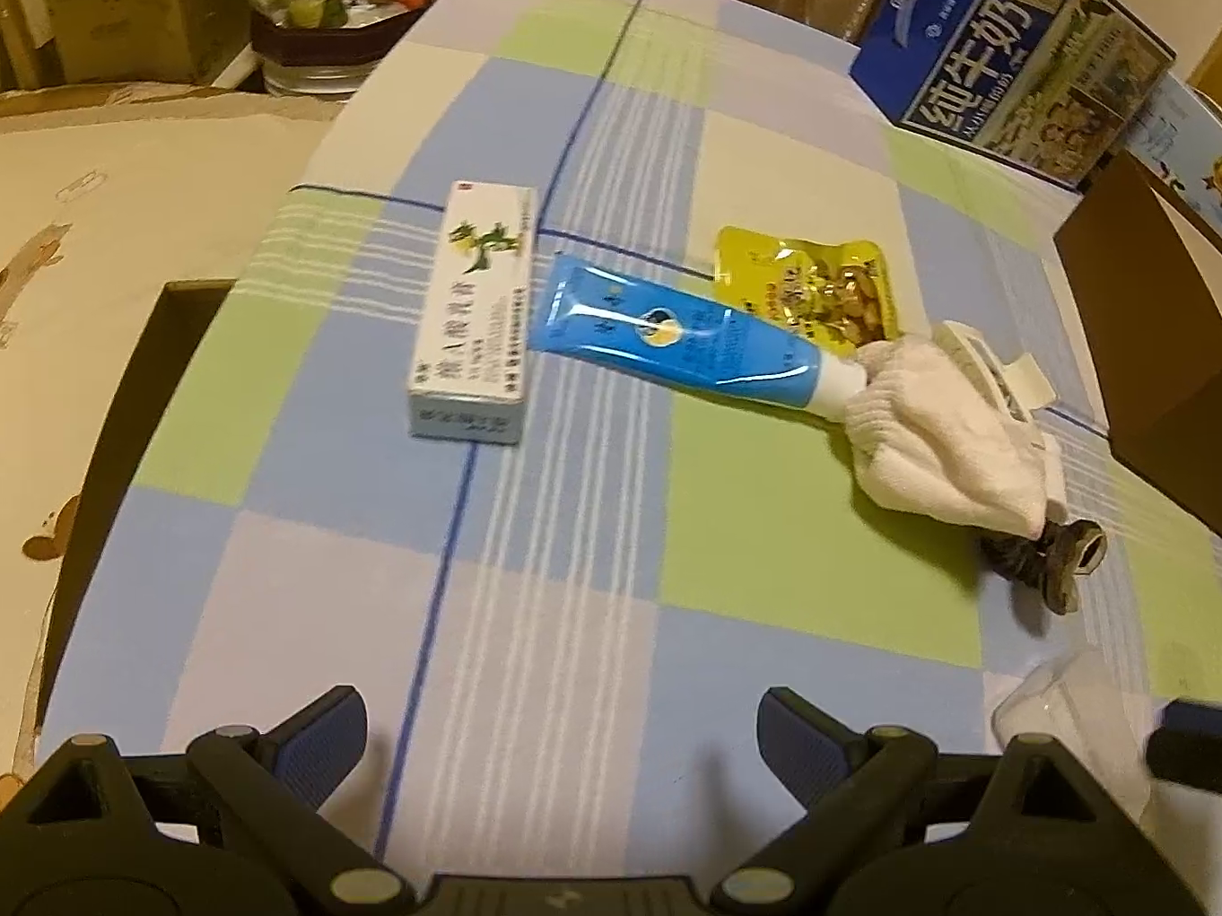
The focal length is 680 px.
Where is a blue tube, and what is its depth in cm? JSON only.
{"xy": [667, 342], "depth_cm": 26.2}
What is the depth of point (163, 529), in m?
0.203
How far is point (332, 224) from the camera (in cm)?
27.0
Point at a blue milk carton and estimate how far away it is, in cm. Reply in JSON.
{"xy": [1021, 69], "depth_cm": 35.2}
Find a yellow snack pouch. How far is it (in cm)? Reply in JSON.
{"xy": [811, 274], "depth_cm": 29.6}
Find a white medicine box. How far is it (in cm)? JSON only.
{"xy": [472, 323], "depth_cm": 22.9}
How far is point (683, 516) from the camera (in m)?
0.243
